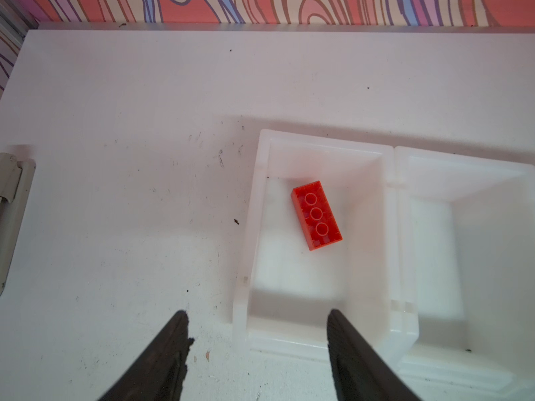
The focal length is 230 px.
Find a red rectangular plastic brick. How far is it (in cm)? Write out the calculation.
Position in the image: (312, 208)
Edges: (299, 220), (330, 209)
Size in the image = sqrt((330 - 299)^2 + (220 - 209)^2) = 33 px
Real size ≈ 3.5 cm
Distance from the camera = focal length * real size / size in the image = 230 * 3.5 / 33 = 24.4 cm
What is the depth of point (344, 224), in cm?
25.7
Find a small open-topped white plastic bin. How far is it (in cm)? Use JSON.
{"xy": [350, 276], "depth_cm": 23.8}
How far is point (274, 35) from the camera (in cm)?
34.8
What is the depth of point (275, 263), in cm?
24.5
